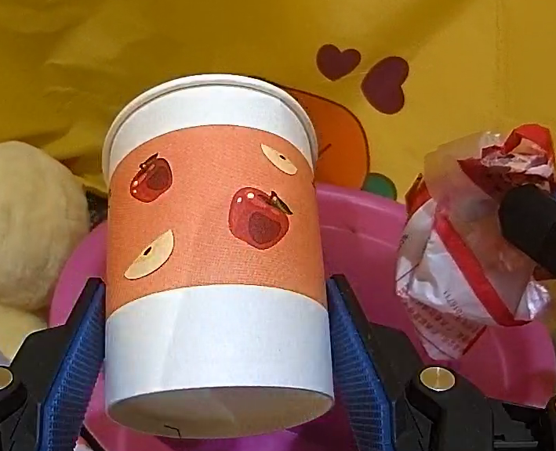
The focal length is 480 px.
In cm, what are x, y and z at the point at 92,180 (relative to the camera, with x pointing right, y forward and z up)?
(-21.1, 51.3, 4.9)

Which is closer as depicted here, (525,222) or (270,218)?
(270,218)

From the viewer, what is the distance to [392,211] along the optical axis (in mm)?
313

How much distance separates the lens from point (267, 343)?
0.093 meters

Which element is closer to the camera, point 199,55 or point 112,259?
point 112,259

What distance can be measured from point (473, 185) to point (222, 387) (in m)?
0.093

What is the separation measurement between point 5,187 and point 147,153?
0.254 m

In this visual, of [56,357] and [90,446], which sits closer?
[56,357]

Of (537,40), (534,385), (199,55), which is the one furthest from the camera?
(199,55)

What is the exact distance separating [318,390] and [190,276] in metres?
0.036

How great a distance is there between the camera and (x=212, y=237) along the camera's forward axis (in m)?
0.100

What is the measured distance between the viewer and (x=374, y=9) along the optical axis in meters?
0.340

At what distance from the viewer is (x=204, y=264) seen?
0.097 m

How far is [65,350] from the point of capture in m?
0.085

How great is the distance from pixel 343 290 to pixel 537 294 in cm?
8.2

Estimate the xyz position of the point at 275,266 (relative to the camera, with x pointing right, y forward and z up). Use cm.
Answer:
(0.0, 10.1, -0.9)

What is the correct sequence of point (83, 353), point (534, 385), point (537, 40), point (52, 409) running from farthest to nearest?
point (537, 40) > point (534, 385) > point (83, 353) > point (52, 409)

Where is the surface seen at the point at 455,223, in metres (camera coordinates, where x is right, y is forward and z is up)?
(0.056, 0.142, 0.000)

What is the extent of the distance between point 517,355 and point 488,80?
0.226 m

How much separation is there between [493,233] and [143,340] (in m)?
0.107

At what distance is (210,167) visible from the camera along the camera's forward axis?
109 millimetres

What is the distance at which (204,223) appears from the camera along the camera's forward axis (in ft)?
0.334

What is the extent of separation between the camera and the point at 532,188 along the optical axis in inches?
4.92
